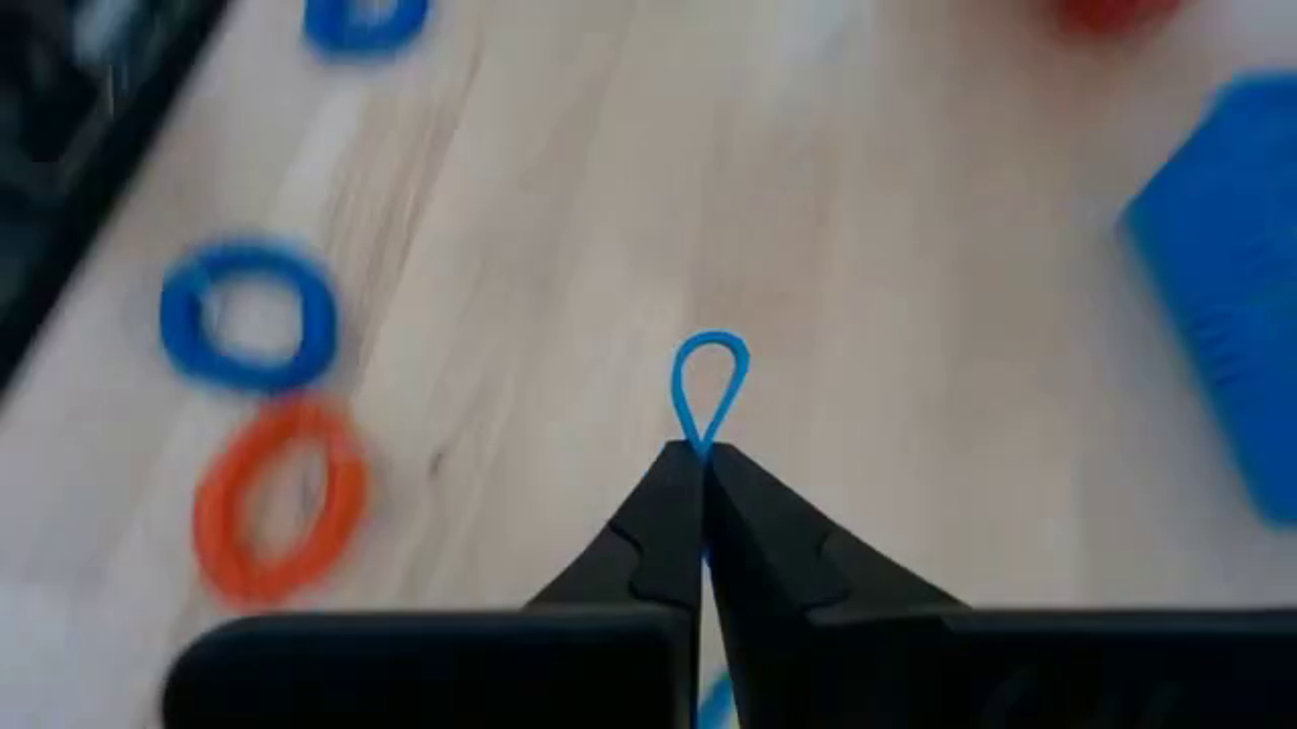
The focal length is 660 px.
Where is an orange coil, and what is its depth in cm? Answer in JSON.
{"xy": [254, 580], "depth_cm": 17.2}
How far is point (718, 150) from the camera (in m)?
0.246
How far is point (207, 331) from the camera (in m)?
0.199
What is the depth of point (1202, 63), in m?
0.297
